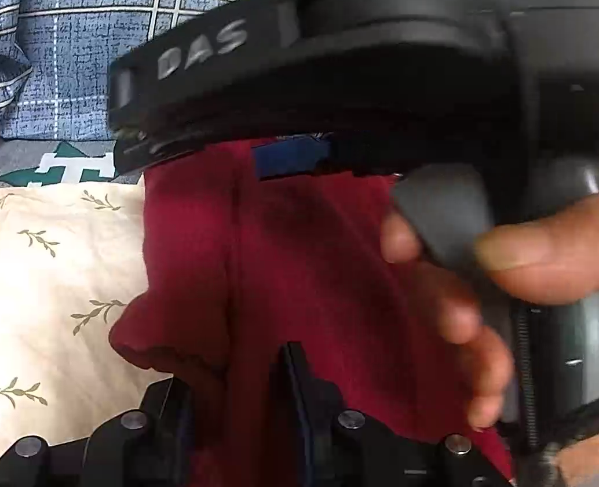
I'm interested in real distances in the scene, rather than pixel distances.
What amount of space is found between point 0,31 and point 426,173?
24.6cm

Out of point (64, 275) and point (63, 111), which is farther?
point (63, 111)

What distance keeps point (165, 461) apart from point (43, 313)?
98 mm

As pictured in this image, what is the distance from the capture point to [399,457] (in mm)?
64

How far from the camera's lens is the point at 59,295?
0.414ft

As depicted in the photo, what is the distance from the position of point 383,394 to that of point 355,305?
0.043 meters

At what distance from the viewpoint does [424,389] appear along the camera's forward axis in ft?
0.467

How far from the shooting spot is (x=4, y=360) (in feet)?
0.324

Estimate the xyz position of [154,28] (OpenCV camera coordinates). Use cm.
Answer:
(-9.1, -14.8, 19.5)

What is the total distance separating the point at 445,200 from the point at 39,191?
205 mm

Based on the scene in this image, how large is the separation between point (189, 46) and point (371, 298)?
135 mm

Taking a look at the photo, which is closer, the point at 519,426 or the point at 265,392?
the point at 519,426

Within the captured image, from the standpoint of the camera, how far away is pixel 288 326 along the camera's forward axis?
0.449 ft

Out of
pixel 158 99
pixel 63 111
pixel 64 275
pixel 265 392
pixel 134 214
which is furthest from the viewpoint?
pixel 63 111

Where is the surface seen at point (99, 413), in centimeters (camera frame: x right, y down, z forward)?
(-7.0, 6.2, 10.3)

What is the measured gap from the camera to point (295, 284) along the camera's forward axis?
15.3 centimetres

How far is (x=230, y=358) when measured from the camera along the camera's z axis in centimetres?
11.8

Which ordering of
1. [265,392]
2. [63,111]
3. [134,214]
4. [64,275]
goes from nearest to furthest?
[265,392], [64,275], [134,214], [63,111]

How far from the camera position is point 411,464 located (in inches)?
2.63

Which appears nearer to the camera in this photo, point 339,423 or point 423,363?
point 339,423

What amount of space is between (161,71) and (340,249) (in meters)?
0.129

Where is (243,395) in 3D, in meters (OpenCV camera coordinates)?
(-0.017, 0.049, 0.108)

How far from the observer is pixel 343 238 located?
0.606 feet
